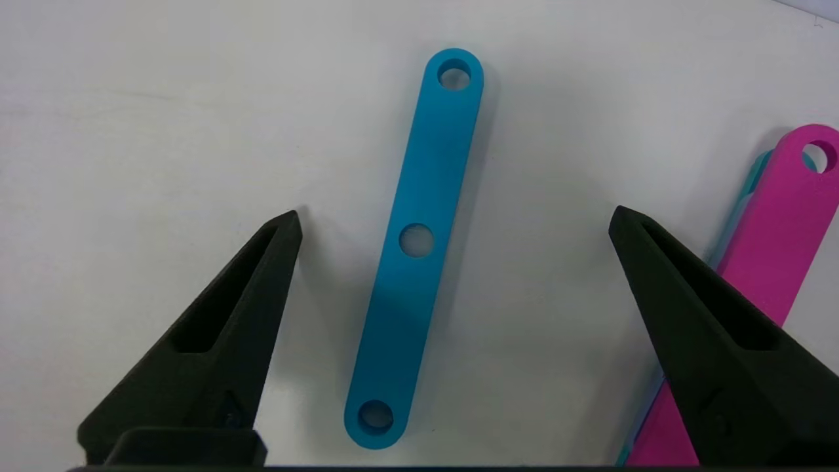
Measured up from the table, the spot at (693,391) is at 4 centimetres.
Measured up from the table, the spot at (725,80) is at 0 centimetres.
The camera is 13 centimetres above the table.
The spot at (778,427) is 6 centimetres above the table.
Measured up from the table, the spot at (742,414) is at 5 centimetres.
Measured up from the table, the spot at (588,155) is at 0 centimetres.
